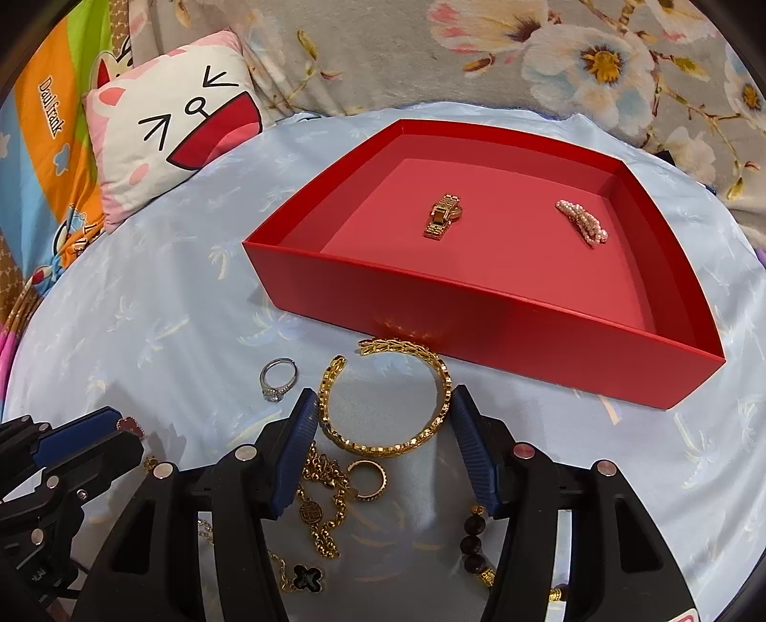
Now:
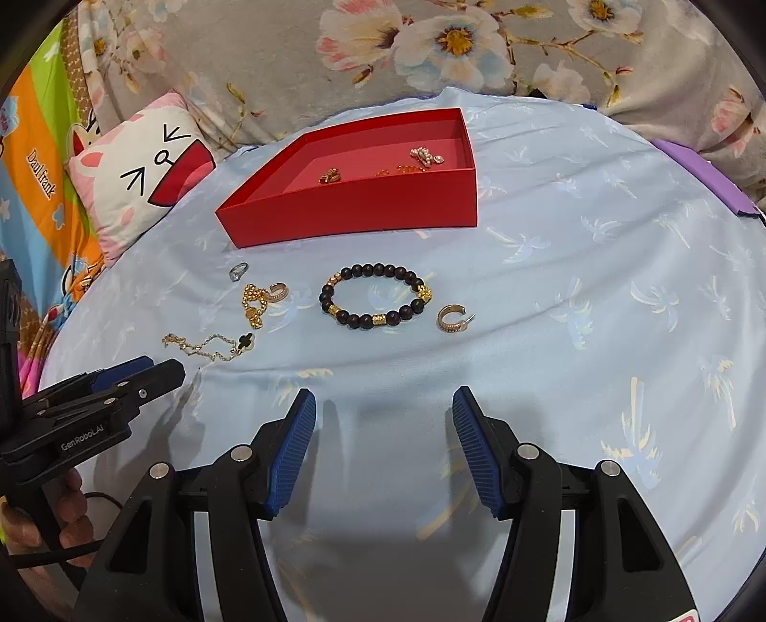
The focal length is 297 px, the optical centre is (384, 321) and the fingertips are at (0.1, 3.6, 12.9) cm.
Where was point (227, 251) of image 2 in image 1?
[257, 305]
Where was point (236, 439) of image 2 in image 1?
out of view
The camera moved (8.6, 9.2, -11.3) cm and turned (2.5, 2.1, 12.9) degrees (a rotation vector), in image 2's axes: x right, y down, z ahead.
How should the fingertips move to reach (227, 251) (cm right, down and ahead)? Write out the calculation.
Same point in image 1: (257, 305)
Lens distortion: too large to triangulate
Estimated depth ≈ 28.1 cm
Right of the camera ≈ -16.9 cm
Down from the camera ≈ -7.5 cm
Offset = (right, down, depth) − fingertips = (-16.9, -7.5, 28.1) − (0.1, 3.6, 12.9) = (-17.0, -11.1, 15.2) cm
Would closing now pinch that exact spot? no
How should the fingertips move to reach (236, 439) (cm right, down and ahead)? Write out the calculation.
Same point in image 1: out of view, so can't triangulate
Estimated depth ≈ 14.2 cm
Right of the camera ≈ -8.3 cm
Down from the camera ≈ 6.6 cm
Offset = (right, down, depth) − fingertips = (-8.3, 6.6, 14.2) − (0.1, 3.6, 12.9) = (-8.4, 3.0, 1.3) cm
Would closing now pinch that exact spot? no
